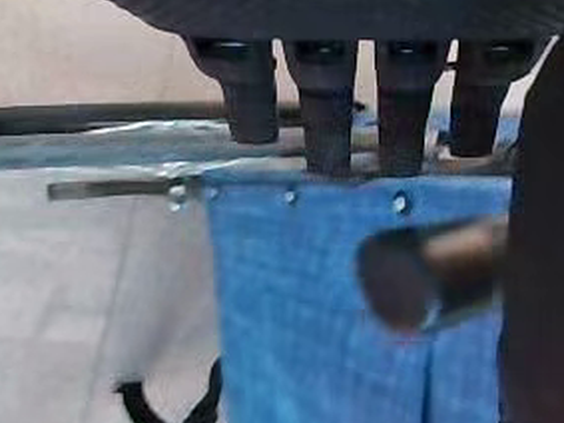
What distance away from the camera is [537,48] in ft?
0.290

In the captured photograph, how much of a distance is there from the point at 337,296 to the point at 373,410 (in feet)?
0.244

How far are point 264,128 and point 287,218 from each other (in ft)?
0.908

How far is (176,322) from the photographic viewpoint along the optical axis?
91.9 cm

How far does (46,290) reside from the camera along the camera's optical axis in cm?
82.4

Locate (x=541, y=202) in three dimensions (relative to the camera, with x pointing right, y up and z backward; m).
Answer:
(0.032, 0.001, -0.070)

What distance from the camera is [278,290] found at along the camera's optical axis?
450mm

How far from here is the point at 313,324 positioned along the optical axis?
1.361ft

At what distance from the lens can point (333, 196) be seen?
1.259ft

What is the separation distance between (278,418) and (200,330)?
0.472 metres

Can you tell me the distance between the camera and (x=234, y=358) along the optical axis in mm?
536

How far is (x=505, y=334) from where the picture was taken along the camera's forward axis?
81mm

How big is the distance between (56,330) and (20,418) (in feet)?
0.396

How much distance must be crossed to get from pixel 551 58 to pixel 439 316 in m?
0.075

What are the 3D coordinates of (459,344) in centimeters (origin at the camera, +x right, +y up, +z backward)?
(9.1, -6.8, -29.7)

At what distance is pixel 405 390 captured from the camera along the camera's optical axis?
337 mm

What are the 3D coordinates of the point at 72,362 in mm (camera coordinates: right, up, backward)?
(-277, -204, -851)

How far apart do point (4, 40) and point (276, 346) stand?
515 millimetres

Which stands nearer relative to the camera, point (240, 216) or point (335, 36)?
point (335, 36)
